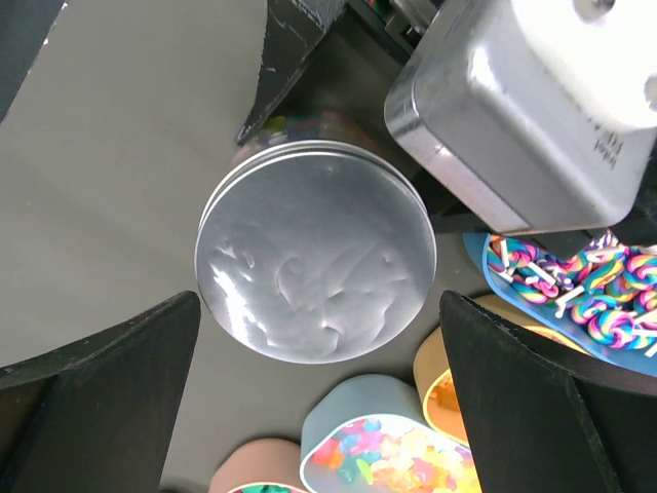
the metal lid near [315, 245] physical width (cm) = 8.2
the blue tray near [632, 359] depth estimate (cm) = 25.9
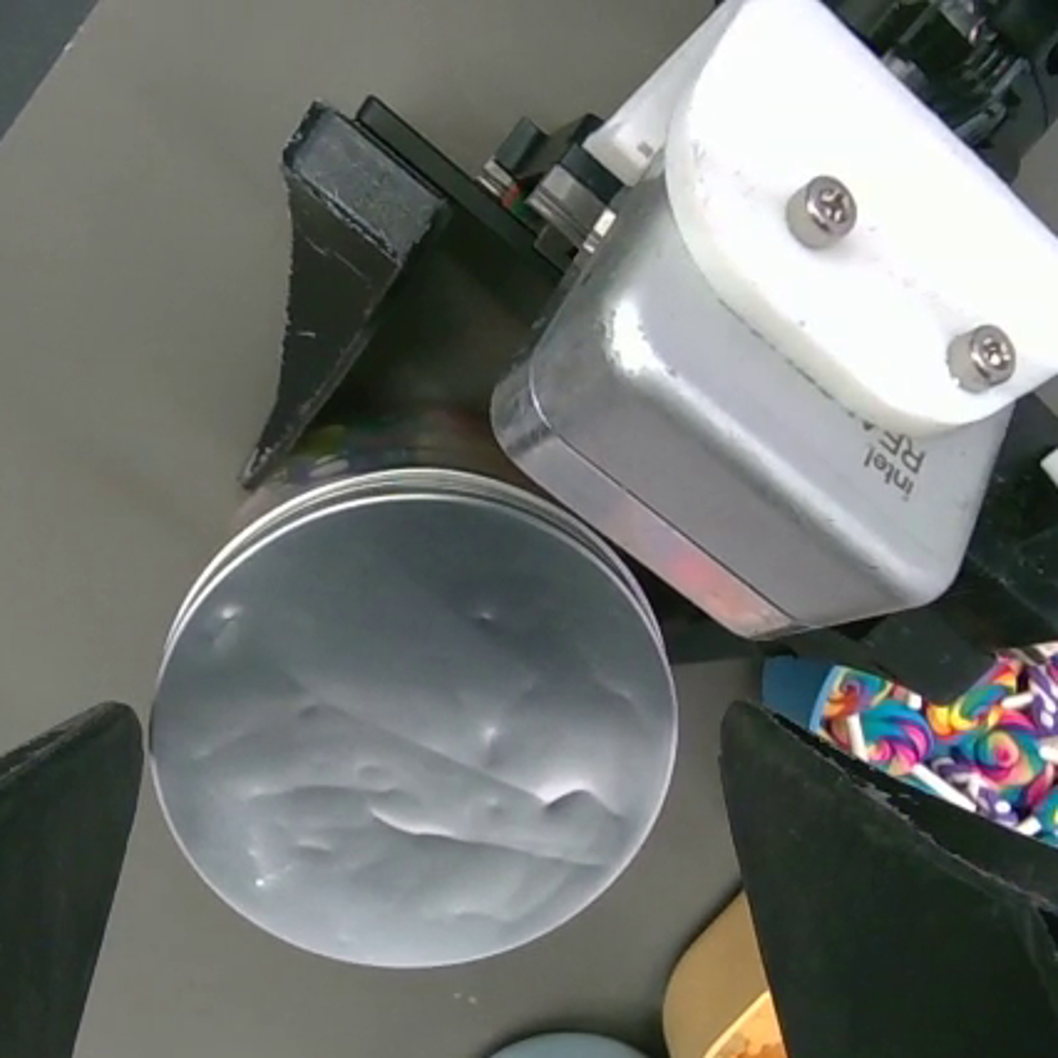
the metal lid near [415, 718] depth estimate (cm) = 15.3
